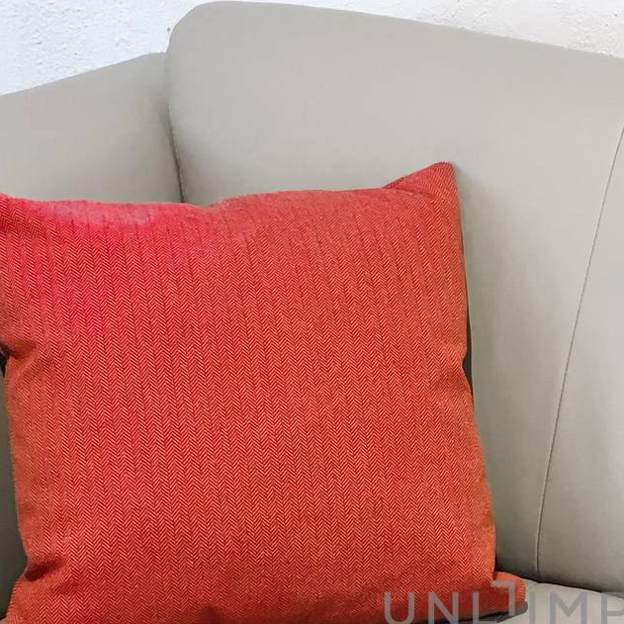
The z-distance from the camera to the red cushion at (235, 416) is two hundred six centimetres.
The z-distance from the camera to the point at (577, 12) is two hundred forty-seven centimetres.
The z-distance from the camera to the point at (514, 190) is two hundred twenty-four centimetres.
